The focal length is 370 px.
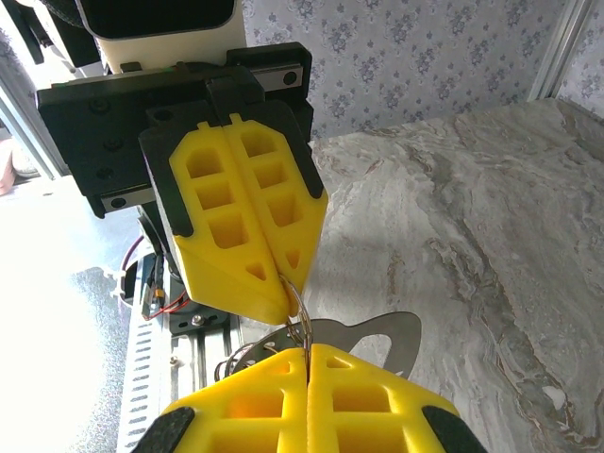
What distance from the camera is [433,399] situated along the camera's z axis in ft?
0.21

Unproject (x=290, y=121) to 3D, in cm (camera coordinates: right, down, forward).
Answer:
(-0.5, -3.7, 13.0)

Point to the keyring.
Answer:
[302, 311]

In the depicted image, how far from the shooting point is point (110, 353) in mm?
420

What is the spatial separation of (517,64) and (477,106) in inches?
4.23

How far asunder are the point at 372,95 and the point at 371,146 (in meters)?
0.13

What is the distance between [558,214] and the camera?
526 mm

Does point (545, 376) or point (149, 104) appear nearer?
point (149, 104)

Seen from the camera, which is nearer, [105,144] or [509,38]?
[105,144]

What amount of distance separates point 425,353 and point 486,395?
0.222 feet

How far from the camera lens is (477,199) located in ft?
1.84

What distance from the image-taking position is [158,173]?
11.1 centimetres

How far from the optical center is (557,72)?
771 millimetres

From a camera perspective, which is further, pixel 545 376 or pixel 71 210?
pixel 71 210

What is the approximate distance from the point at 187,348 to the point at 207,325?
0.03 meters

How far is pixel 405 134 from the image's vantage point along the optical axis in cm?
70.0

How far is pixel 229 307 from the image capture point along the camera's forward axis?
11.6 cm

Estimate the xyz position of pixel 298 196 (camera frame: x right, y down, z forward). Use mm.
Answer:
(-1, -10, 119)
